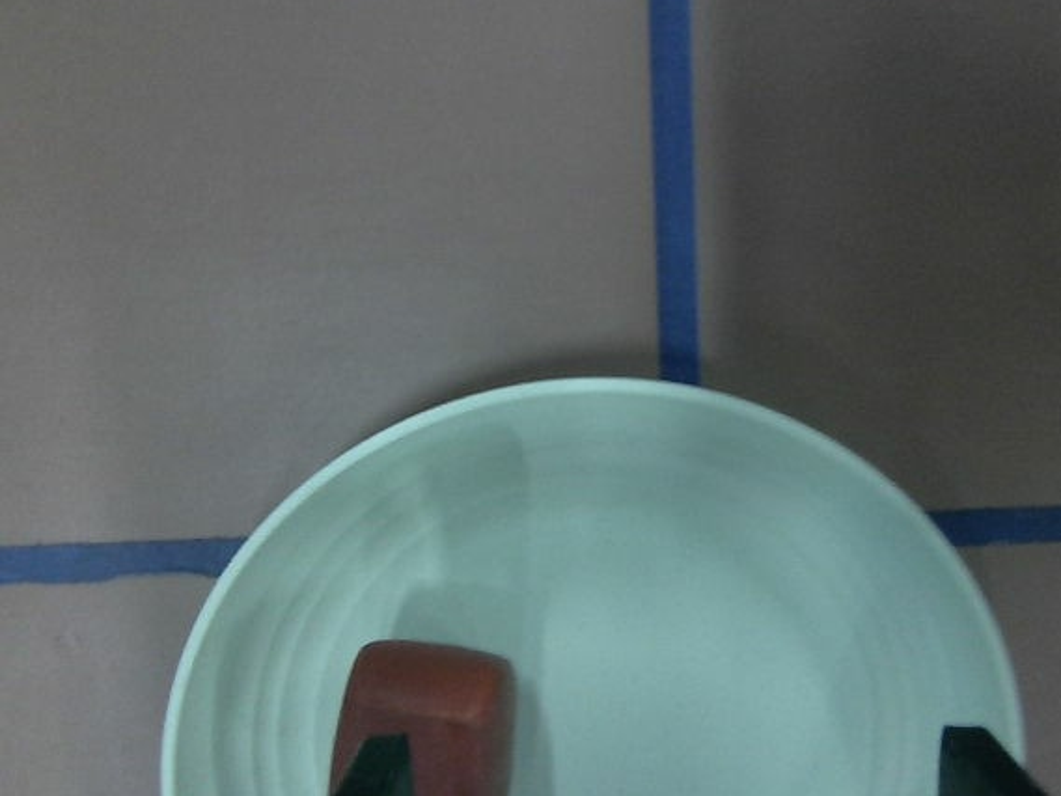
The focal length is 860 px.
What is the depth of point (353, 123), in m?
0.199
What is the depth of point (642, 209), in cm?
20.6
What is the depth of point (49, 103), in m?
0.194
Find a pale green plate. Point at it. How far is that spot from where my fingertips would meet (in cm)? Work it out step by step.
Where the fingertips would meet: pixel (668, 755), depth ~ 16.0 cm
Pale green plate: pixel (743, 636), depth ~ 21.8 cm
Ahead = object depth - fingertip depth = 21.8 - 16.0 = 5.8 cm
Right of the fingertips ~ 2.3 cm
Down from the fingertips ~ -0.9 cm
Straight-line distance = sqrt(ahead**2 + right**2 + down**2) = sqrt(5.8**2 + 2.3**2 + (-0.9)**2) = 6.3 cm
